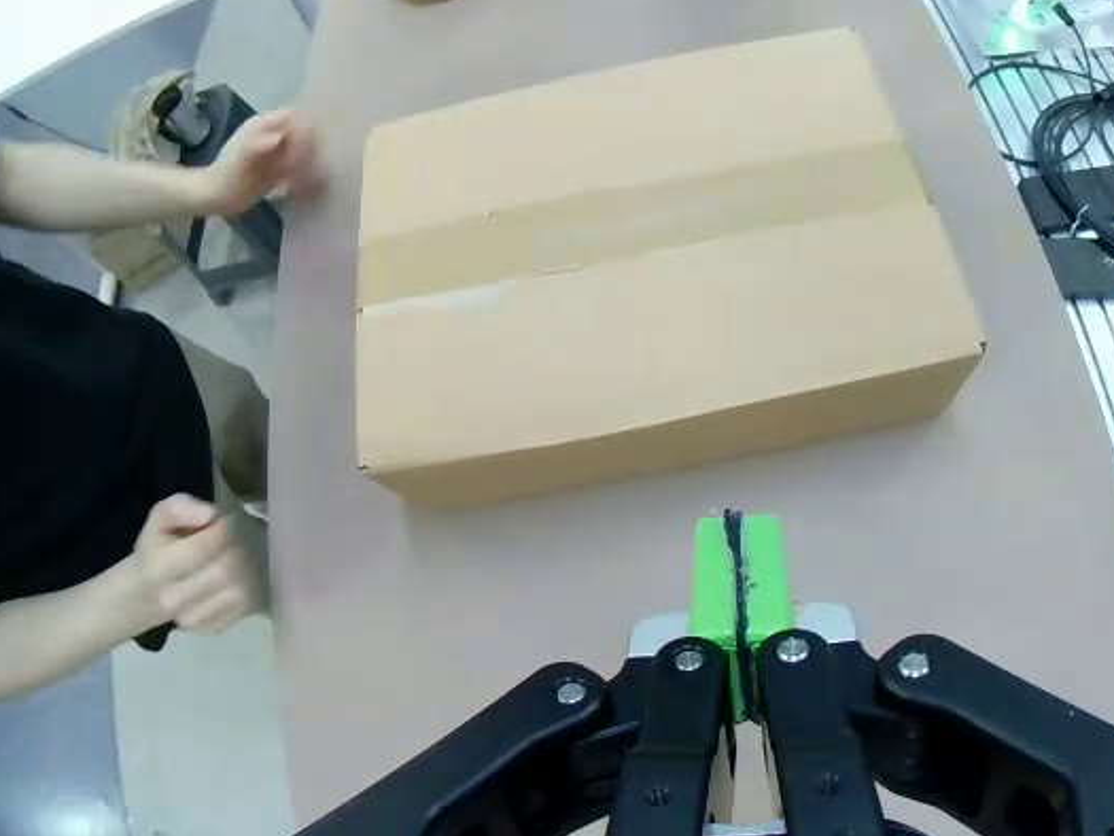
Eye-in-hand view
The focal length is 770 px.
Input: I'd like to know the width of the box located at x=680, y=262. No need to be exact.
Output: Approx. 35 centimeters
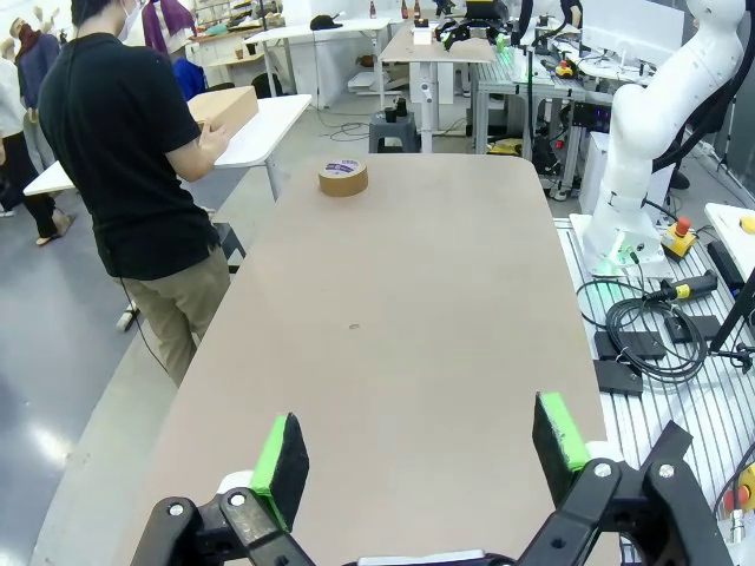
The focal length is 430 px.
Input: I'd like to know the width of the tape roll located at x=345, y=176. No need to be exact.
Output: Approx. 10 centimeters
